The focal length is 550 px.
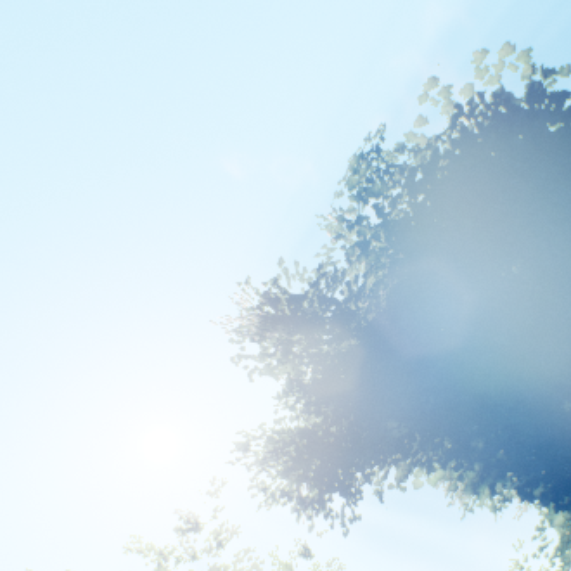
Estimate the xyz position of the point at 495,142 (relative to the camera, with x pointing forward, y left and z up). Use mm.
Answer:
(18375, -7208, 4805)

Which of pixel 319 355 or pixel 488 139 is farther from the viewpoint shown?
pixel 319 355

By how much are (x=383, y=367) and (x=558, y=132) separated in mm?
11224

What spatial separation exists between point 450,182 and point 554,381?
8.66 meters

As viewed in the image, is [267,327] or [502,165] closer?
[502,165]

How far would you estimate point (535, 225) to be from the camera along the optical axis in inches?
696

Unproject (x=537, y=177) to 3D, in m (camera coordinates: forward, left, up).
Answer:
(17.07, -8.12, 3.45)

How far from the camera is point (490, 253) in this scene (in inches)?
814

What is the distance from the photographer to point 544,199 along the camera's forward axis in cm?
1749

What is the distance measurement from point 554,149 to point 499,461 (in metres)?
14.9

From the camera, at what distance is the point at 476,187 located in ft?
60.2

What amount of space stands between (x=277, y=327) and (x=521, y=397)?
1112 centimetres

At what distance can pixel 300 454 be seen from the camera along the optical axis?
1912cm

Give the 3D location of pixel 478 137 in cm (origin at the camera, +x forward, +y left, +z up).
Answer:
(1868, -670, 503)

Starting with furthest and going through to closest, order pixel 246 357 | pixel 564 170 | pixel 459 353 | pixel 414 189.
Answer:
pixel 246 357
pixel 414 189
pixel 459 353
pixel 564 170

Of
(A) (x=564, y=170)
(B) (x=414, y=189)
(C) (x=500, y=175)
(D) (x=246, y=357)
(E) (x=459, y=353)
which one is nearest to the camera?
(A) (x=564, y=170)

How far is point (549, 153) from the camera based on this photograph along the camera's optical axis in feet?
60.4

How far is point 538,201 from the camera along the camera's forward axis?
57.8ft

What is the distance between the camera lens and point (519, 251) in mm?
21770

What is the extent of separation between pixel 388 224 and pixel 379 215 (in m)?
1.34

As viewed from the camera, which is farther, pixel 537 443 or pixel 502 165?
pixel 537 443

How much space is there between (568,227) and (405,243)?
7512 mm

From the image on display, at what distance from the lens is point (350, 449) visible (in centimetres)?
2006
